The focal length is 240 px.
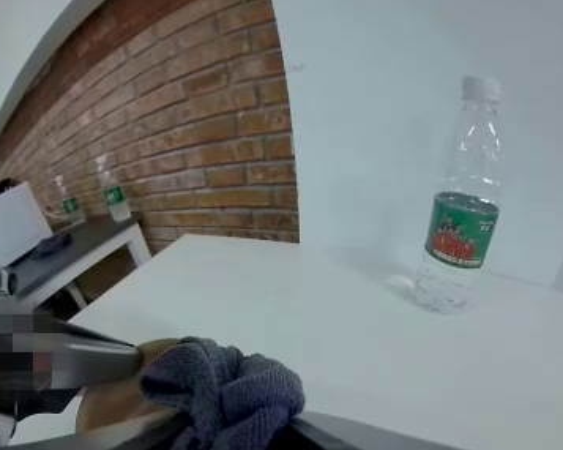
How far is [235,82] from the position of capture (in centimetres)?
51.4

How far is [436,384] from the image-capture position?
0.16 m

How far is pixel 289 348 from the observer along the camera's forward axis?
209 mm

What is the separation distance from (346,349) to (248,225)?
0.48 m

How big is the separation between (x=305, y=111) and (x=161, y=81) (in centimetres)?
46.2

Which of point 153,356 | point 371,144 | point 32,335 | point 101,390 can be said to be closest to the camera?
point 32,335

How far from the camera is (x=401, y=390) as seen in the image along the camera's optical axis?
0.16 meters

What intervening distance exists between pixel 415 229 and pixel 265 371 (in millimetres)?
309

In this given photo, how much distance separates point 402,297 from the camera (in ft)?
0.86

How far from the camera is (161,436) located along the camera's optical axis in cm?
5.2

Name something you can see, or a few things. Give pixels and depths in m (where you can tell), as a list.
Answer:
- plastic water bottle [456, 201]
- bunched dark grey cloth [223, 412]: 0.069 m

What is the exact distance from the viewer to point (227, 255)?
38.9cm

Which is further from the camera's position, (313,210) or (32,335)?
(313,210)

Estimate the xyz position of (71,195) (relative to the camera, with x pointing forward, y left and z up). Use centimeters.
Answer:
(87.1, 95.6, 19.9)

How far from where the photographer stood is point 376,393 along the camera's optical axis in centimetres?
15.9

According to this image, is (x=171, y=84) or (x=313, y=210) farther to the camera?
(x=171, y=84)

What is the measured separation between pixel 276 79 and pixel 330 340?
1.634ft

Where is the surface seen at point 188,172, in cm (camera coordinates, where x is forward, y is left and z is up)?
(64.1, 25.2, 15.4)
